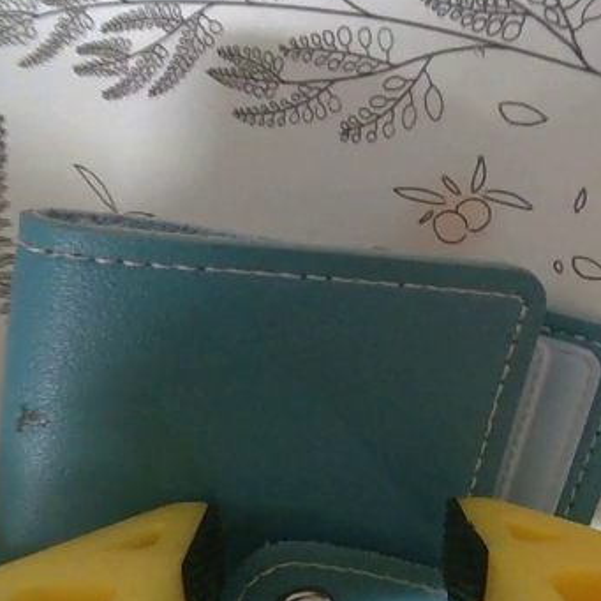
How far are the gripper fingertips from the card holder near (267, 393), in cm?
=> The gap is 2.3 centimetres.
